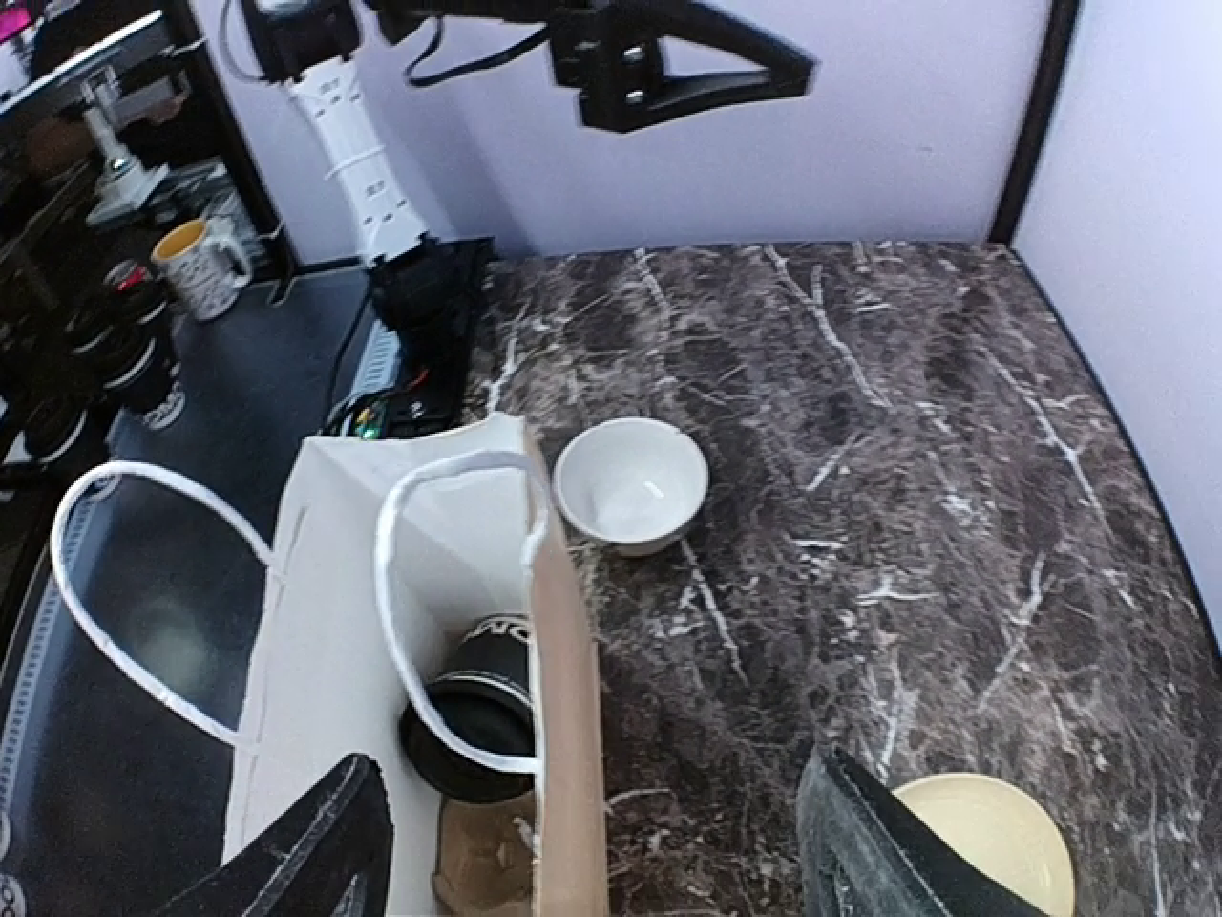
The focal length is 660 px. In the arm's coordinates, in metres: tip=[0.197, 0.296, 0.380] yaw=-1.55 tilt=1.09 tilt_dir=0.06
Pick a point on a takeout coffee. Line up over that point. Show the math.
Takeout coffee: at (487, 669)
Where the gripper would land: (634, 862)
Error right in the image ≈ -0.079 m
Error up in the image ≈ 0.105 m
Image right, in the arm's axes = (cos(yaw), sin(yaw)) = (cos(-1.55), sin(-1.55)) = (0.021, -1.000)
Image up, in the arm's axes = (-sin(yaw), cos(yaw)) = (1.000, 0.021)
Move = error right × image right + error up × image up = -0.079 × (0.021, -1.000) + 0.105 × (1.000, 0.021) = (0.103, 0.081) m
Target = tip + move = (0.197, 0.296) + (0.103, 0.081) = (0.300, 0.377) m
Length of the move = √(0.103² + 0.081²) = 0.131 m
Lined up before moving (within 0.02 m)? 0.131 ≥ 0.02, so no
